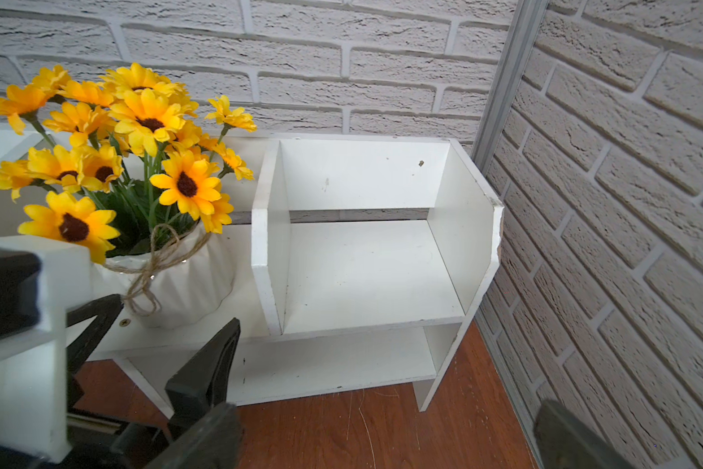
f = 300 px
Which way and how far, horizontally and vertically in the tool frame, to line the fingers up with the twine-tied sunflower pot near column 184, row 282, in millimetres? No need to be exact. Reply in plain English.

It's 169mm to the left and 43mm down.

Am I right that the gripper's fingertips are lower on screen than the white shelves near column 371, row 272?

Yes.

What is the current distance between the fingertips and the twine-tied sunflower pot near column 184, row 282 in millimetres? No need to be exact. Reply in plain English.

Approximately 225mm.

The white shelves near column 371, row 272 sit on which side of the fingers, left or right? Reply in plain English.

Left, judging by the image.

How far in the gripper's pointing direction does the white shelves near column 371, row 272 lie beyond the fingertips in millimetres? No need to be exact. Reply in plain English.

That'd be 231mm.

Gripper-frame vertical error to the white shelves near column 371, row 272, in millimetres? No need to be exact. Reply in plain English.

Go 86mm down.

